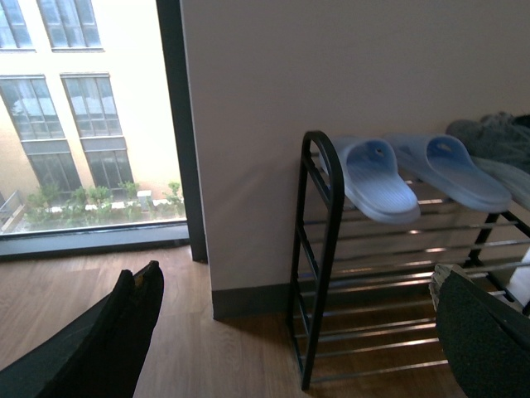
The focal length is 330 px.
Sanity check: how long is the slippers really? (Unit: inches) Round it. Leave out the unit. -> 8
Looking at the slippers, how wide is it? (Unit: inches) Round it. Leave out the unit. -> 3
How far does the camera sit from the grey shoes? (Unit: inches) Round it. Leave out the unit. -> 20
